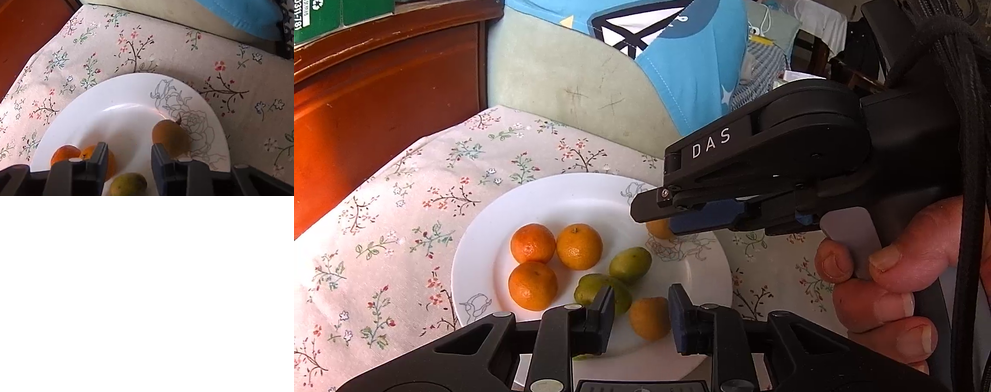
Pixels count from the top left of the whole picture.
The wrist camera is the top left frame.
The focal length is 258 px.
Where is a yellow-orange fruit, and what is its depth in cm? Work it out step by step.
Position in the image: (170, 137)
Endpoints: (158, 121), (182, 154)
Apparent size = sqrt((182 - 158)**2 + (154 - 121)**2) = 41 px
True size ~ 3.2 cm
Distance from the camera = focal length * true size / apparent size = 258 * 3.2 / 41 = 20.1 cm
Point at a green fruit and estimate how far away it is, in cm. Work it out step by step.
Position in the image: (128, 187)
Endpoints: (109, 188), (147, 188)
Apparent size = 147 - 109 = 38 px
True size ~ 2.9 cm
Distance from the camera = focal length * true size / apparent size = 258 * 2.9 / 38 = 19.7 cm
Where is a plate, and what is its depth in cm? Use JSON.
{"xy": [130, 98], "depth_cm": 24.6}
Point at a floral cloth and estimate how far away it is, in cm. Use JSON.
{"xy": [285, 118], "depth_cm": 16.5}
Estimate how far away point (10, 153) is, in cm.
31.8
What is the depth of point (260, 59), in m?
0.197
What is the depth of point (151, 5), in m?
0.284
